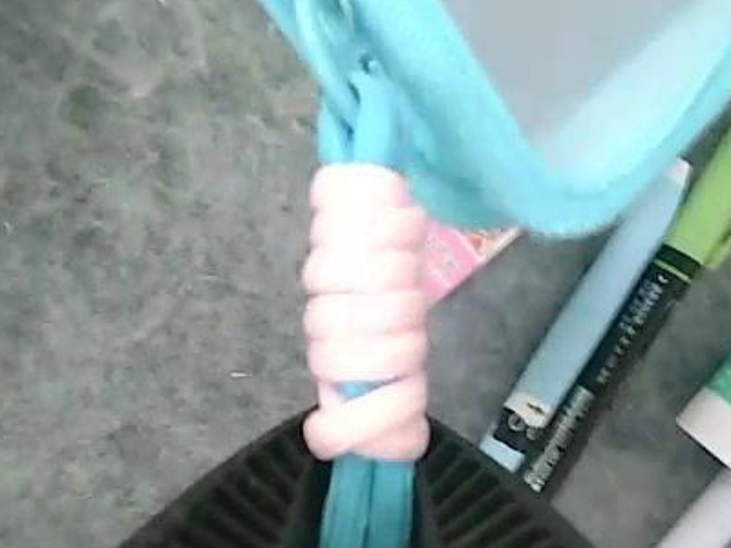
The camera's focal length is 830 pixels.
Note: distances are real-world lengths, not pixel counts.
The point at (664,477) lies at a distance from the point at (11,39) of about 19.1 cm.
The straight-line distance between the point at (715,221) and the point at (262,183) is 10.9 cm.
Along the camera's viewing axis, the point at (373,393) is 11.3 cm out.
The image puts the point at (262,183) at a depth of 19.8 cm.
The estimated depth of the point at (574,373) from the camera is 20.2 cm.
